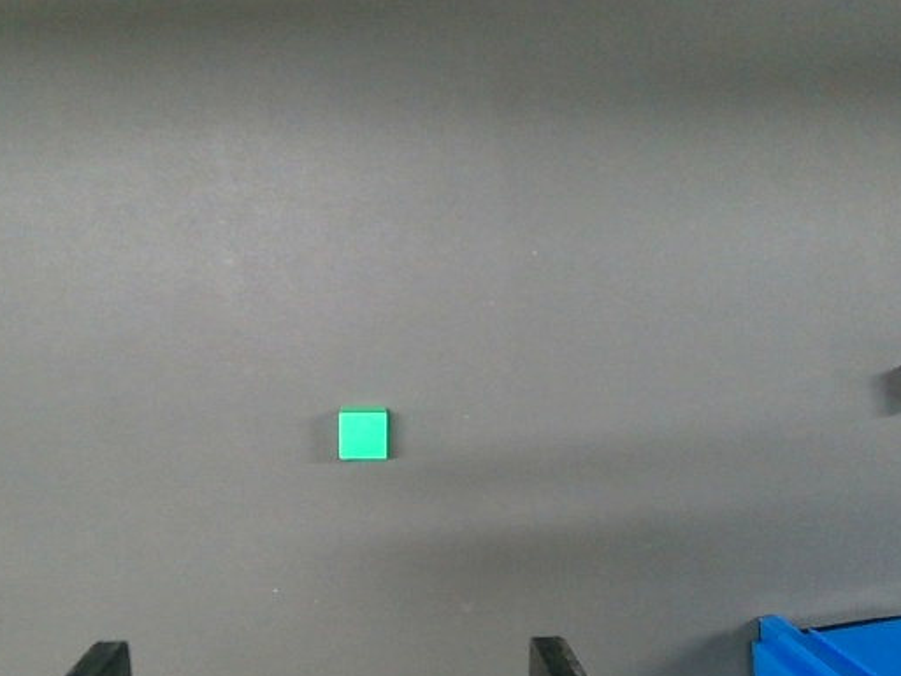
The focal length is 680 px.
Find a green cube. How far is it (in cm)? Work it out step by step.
Location: (364, 424)
Edges: (362, 406), (362, 459)
Size in pixels = 459 - 406 = 53 px
True size ≈ 4.0 cm
Distance from the camera = focal length · true size / size in pixels = 680 · 4.0 / 53 = 51.3 cm
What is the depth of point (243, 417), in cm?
54.3
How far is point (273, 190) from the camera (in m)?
0.514
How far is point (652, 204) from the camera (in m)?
0.520
